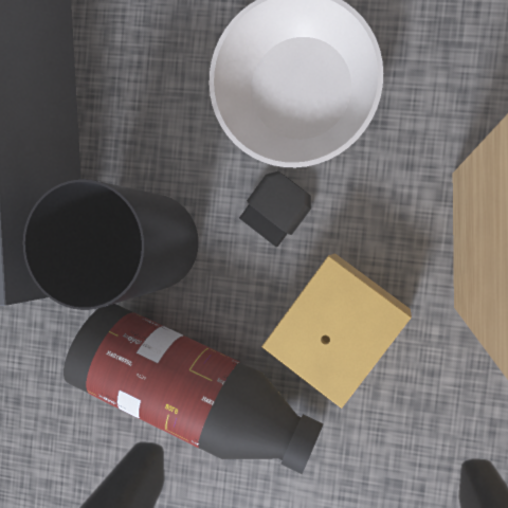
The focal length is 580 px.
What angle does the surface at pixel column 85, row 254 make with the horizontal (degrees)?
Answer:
89
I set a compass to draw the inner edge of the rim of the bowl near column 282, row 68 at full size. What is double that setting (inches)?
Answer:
3.6
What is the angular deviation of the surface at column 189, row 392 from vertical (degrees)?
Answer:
70
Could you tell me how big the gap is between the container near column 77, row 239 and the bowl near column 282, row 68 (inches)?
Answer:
2.1
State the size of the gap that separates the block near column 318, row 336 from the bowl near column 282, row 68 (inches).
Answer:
2.0
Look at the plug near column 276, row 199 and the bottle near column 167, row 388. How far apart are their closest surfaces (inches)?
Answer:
2.8
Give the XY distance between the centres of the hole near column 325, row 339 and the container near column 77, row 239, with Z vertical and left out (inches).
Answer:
5.0
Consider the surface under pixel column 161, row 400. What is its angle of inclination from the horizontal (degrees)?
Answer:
4
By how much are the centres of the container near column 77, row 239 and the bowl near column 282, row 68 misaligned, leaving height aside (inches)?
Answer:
5.2
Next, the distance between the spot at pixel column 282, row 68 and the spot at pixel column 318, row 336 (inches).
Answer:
6.2
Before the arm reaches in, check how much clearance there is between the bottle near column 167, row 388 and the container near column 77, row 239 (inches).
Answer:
0.3
